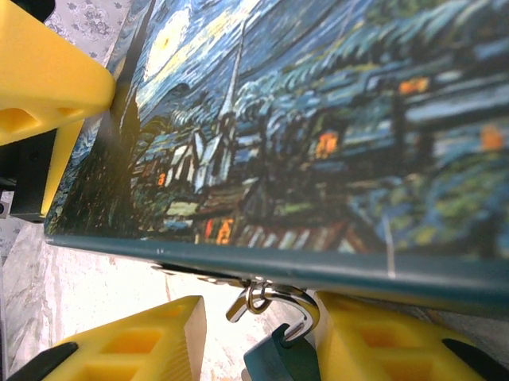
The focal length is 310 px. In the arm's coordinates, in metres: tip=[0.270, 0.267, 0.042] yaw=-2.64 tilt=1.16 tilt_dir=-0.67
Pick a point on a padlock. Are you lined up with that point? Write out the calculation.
Padlock: pixel (277, 361)
Going straight down, the gripper lands at: (290, 315)
Error right in the image ~ -0.003 m
Error up in the image ~ -0.013 m
Image right, in the arm's axes = (cos(yaw), sin(yaw)) = (cos(-2.64), sin(-2.64)) = (-0.877, -0.481)
Image up, in the arm's axes = (-sin(yaw), cos(yaw)) = (0.481, -0.877)
Move = error right * image right + error up * image up = -0.003 * (-0.877, -0.481) + (-0.013) * (0.481, -0.877) = (-0.004, 0.013) m
New position = tip + move = (0.270, 0.267) + (-0.004, 0.013) = (0.266, 0.280) m
Length of the move = sqrt((-0.004)**2 + 0.013**2) = 0.014 m
Lined up (within 0.02 m)? 0.014 < 0.02, so yes
